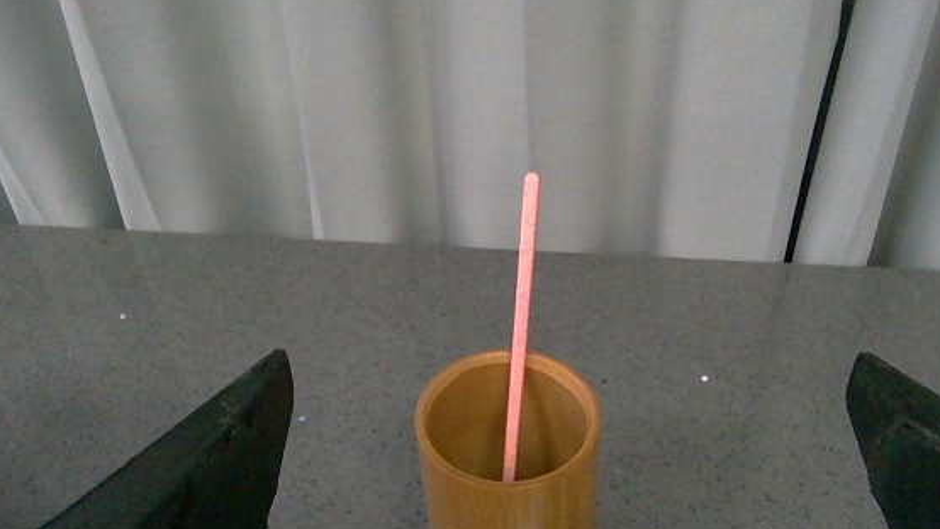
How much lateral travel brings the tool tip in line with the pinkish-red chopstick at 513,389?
0.003 m to the left
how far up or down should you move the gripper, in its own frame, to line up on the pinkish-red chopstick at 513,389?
0.155 m down
